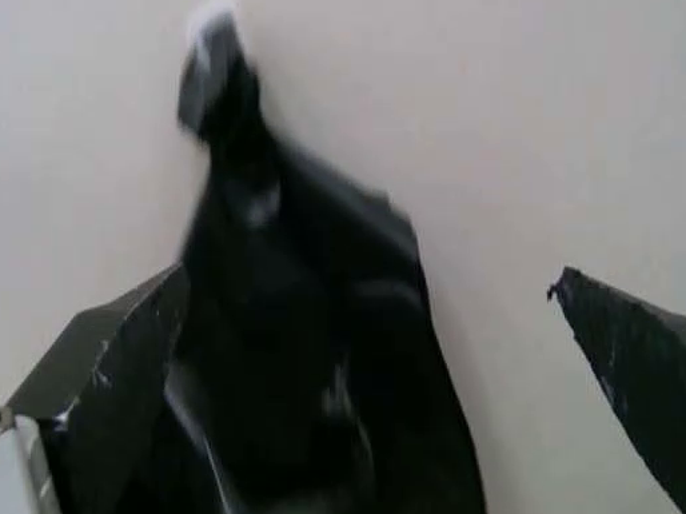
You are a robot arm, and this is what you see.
In this picture, how far from the camera is the point at (575, 86)? Roughly is fine.
About 343 millimetres.
What depth does the camera see the point at (62, 18) at? Roughly is fine.
About 416 millimetres.
What's the 3D distance the point at (60, 67) to the point at (575, 86)? Roughly is fine.
About 476 millimetres.
Please report the distance between the lens and the point at (60, 67). Roughly is fine.
About 427 millimetres.
